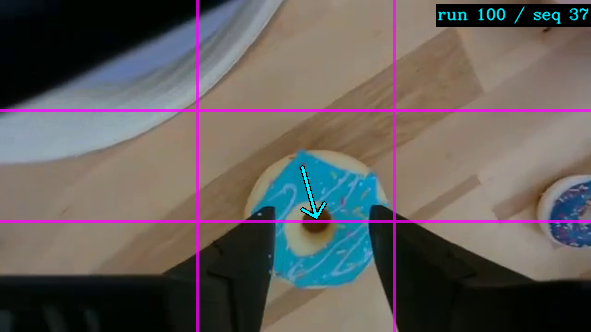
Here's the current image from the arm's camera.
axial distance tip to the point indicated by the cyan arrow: 0.056 m
